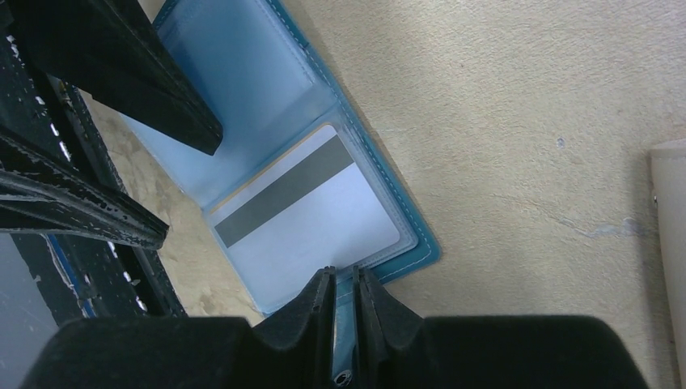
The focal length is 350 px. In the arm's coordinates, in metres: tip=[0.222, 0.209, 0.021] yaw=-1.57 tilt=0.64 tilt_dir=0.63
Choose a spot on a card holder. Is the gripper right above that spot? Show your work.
Card holder: at (294, 223)
Where the gripper would land: (351, 276)
Offset right in the picture ≈ -0.027 m
Offset up in the picture ≈ 0.022 m
Picture right, in the arm's axes = (cos(yaw), sin(yaw)) = (cos(-1.57), sin(-1.57)) = (0.001, -1.000)
Picture up, in the arm's axes = (-sin(yaw), cos(yaw)) = (1.000, 0.001)
Move = offset right * picture right + offset up * picture up = -0.027 * (0.001, -1.000) + 0.022 * (1.000, 0.001) = (0.022, 0.027) m
Target = tip + move = (0.222, 0.209) + (0.022, 0.027) = (0.244, 0.236) m
Distance to move = sqrt(0.022^2 + 0.027^2) = 0.035 m
Lined up (within 0.02 m)? 0.035 >= 0.02, so no
